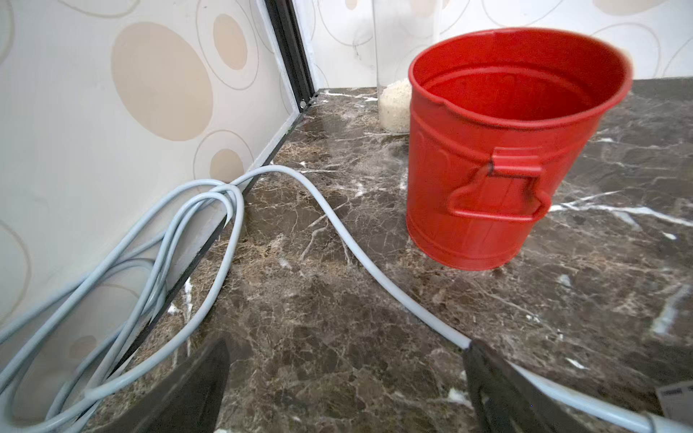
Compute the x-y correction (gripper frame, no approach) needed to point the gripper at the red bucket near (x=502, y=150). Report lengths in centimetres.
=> 6.7 cm right; 6.5 cm up
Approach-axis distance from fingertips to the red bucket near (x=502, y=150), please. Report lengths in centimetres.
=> 4.0 cm
